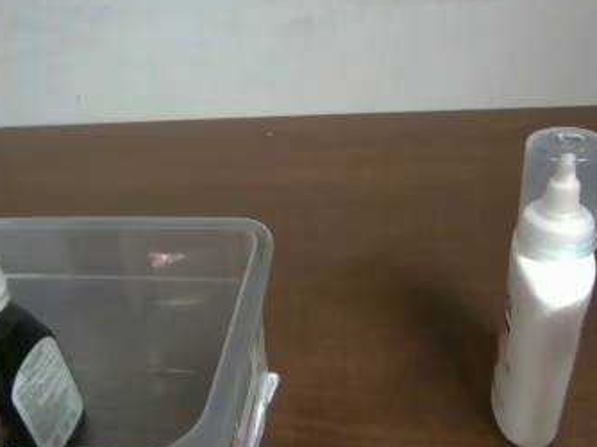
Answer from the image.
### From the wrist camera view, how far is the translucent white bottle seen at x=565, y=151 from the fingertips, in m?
0.171

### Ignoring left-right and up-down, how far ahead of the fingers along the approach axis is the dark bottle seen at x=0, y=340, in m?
0.122

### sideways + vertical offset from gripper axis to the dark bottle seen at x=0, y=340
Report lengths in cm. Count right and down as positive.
-12.1, 9.0

